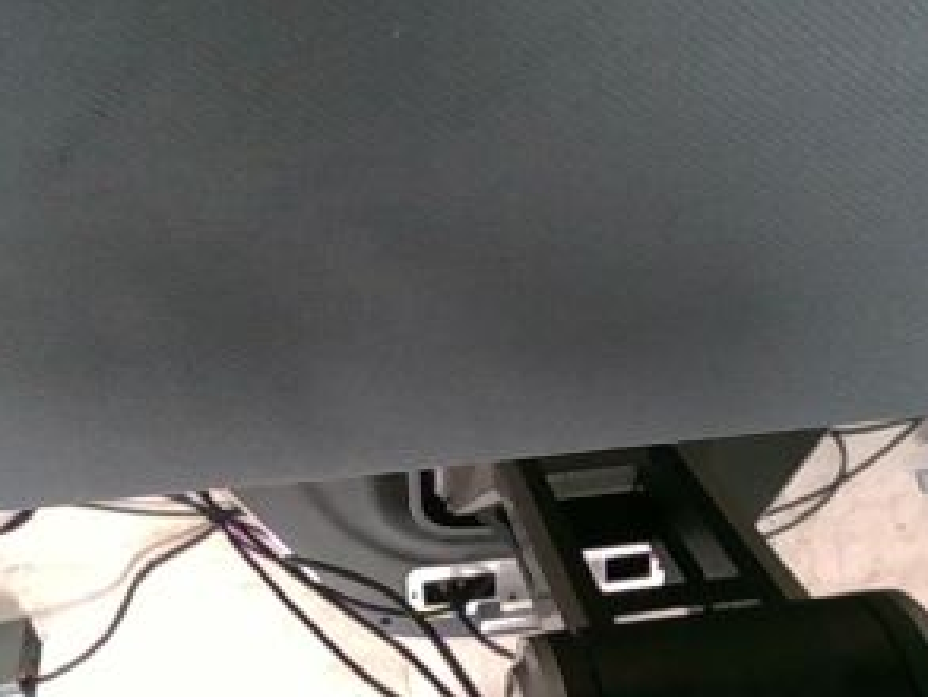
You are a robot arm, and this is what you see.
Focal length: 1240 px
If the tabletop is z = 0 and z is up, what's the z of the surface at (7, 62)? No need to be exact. about 0 in
